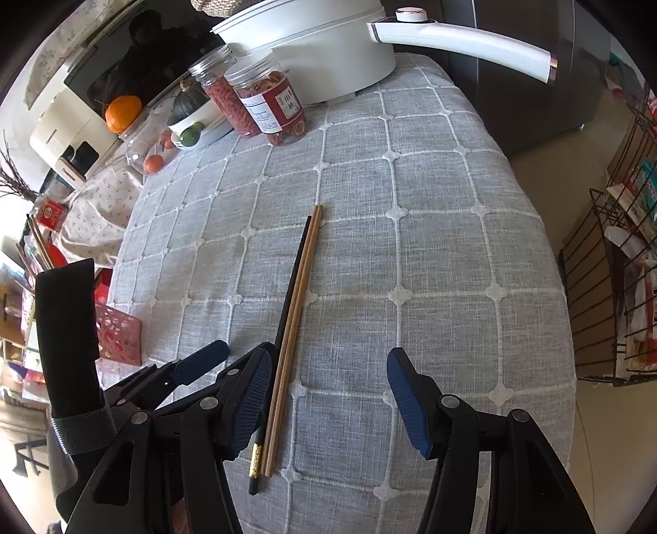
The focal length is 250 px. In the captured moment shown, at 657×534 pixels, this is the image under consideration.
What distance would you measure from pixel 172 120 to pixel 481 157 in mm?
456

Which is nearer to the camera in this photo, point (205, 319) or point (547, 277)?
point (547, 277)

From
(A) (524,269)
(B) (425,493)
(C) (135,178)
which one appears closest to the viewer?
(B) (425,493)

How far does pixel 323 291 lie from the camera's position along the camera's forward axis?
0.196 meters

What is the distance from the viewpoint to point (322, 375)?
0.174 m

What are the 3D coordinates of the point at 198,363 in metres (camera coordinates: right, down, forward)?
(-0.102, 0.058, 0.171)

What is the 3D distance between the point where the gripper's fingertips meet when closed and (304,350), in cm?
5.9

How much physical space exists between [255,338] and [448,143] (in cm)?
25.7

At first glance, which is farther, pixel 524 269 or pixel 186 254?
pixel 186 254

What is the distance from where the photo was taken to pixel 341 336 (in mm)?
179

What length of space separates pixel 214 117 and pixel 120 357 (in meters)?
0.352

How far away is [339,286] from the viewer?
0.193m

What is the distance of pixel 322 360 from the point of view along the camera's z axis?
0.584 ft

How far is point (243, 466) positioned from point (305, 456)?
2.45 inches

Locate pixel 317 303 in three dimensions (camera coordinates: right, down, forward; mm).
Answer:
(-10, 11, 194)

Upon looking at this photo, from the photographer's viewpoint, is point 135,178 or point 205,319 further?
point 135,178

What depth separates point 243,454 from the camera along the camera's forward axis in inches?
6.70

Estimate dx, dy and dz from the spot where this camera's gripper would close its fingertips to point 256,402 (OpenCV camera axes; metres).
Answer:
(-0.031, 0.010, -0.037)

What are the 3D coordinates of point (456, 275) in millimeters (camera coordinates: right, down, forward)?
(90, -10, 165)

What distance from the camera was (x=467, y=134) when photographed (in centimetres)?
19.5

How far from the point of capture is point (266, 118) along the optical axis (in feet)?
0.757

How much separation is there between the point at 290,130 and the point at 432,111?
168mm

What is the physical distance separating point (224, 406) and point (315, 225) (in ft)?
0.560

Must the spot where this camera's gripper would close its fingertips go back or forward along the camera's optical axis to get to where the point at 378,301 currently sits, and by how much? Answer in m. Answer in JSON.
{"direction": "forward", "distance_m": 0.049}

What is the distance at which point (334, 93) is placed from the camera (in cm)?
25.3

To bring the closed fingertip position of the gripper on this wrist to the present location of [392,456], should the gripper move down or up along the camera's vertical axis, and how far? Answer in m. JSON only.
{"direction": "down", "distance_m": 0.075}

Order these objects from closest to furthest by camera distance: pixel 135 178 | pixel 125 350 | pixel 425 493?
pixel 425 493
pixel 125 350
pixel 135 178
